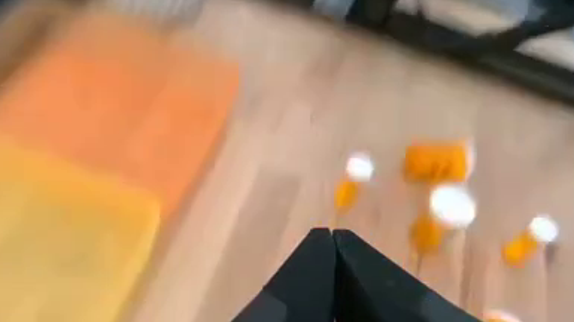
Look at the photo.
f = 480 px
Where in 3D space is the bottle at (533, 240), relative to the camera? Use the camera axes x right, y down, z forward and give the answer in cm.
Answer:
[24.0, 7.1, 47.4]
